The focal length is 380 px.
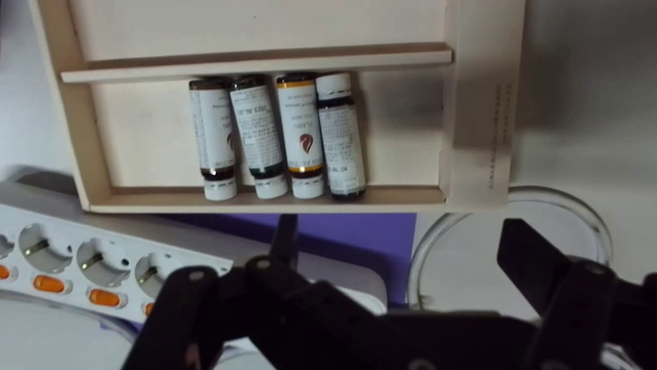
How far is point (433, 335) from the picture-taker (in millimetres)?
89

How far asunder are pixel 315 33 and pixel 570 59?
0.524 ft

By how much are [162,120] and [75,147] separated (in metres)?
0.06

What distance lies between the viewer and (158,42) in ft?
0.81

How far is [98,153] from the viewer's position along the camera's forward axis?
0.27 m

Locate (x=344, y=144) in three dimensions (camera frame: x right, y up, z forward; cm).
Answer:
(0.8, 2.7, 23.7)

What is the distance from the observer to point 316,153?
0.24 m

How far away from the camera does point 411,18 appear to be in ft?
0.76

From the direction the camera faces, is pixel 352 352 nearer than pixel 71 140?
Yes

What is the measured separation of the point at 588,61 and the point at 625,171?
80 millimetres

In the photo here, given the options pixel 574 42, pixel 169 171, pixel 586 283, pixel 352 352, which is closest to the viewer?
pixel 352 352

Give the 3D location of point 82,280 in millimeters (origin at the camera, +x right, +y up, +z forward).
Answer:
(-178, -67, 270)

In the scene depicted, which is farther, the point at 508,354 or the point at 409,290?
the point at 409,290

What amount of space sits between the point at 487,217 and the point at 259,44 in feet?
0.65

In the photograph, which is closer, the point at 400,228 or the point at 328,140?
the point at 328,140

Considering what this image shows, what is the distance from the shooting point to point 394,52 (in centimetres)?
23.9

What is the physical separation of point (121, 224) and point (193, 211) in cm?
5.2

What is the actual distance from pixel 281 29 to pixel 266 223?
0.14 meters

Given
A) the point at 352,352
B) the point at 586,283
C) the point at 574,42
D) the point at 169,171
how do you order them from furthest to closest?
1. the point at 169,171
2. the point at 574,42
3. the point at 586,283
4. the point at 352,352

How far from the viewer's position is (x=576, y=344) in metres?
0.08

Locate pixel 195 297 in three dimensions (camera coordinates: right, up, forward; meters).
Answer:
(-0.035, -0.029, 0.097)

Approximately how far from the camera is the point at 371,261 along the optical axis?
11.36 inches

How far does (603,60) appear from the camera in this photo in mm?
233
